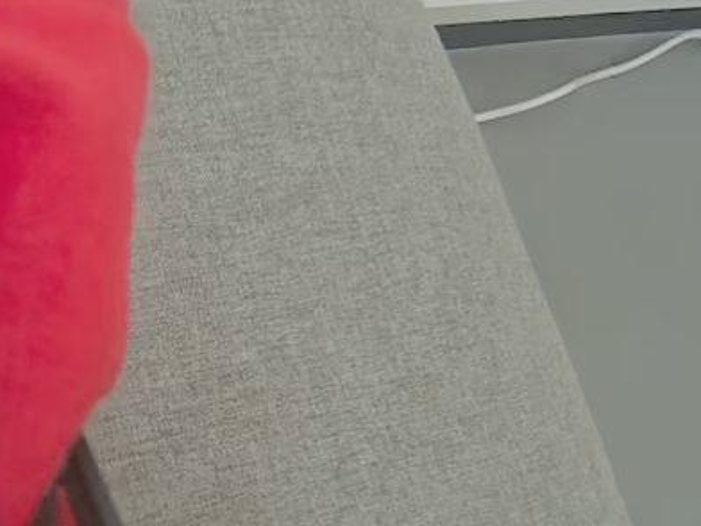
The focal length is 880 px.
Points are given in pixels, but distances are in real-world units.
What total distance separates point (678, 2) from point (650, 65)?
0.07 metres

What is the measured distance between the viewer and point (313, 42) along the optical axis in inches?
10.38

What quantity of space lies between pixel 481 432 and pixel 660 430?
478mm

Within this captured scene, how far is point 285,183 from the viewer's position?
23.5 cm

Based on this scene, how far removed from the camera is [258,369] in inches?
8.22

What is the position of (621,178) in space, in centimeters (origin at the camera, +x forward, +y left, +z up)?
(74.6, -18.6, 6.0)

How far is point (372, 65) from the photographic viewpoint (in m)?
0.27

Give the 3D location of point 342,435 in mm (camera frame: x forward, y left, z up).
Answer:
(214, 2, -40)

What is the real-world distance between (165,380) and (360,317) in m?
0.06

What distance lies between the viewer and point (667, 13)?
770 mm

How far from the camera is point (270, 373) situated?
210 millimetres

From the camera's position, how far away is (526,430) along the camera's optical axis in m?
0.25

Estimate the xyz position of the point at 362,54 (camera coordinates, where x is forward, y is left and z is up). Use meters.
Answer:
(0.272, -0.002, 0.059)

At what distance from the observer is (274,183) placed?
0.23 m

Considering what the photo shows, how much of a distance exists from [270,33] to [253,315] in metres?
0.09

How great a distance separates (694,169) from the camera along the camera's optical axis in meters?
0.78
